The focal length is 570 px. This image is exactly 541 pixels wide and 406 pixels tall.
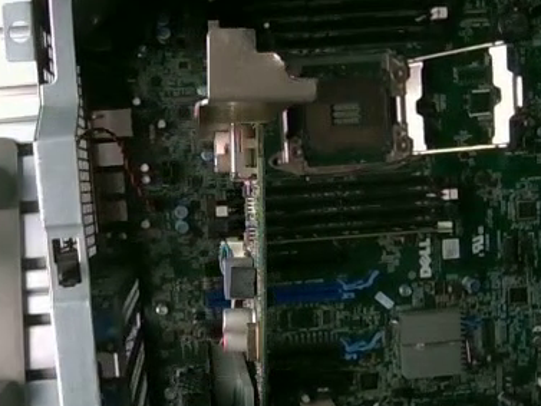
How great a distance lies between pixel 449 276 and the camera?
0.397 m

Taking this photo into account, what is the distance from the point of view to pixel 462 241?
15.65 inches

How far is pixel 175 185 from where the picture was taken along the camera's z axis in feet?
1.211

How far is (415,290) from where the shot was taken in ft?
1.293

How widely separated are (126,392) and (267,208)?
0.506ft

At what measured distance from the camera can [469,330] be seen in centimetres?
39.9

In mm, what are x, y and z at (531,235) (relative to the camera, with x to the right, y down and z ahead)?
(176, 23, 403)

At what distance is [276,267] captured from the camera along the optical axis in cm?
37.9

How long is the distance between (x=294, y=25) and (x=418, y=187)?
0.134 metres

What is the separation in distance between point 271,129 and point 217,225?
0.239 feet

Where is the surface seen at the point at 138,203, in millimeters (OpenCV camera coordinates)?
(-86, 0, 361)

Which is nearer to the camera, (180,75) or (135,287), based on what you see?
(135,287)

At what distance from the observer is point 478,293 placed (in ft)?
1.312

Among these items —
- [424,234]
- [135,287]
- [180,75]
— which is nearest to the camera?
[135,287]

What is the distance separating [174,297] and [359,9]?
0.224 meters

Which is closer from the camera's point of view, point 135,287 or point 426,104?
point 135,287

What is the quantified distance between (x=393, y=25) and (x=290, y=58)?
2.78 inches

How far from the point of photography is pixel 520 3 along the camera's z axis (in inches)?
15.63

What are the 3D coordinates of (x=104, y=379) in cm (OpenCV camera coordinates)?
(-8.0, 8.5, 26.2)

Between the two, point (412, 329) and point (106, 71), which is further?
point (412, 329)

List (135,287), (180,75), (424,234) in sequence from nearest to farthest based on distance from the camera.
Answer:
(135,287), (180,75), (424,234)

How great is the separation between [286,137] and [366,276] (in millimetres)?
106

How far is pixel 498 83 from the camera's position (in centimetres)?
34.7
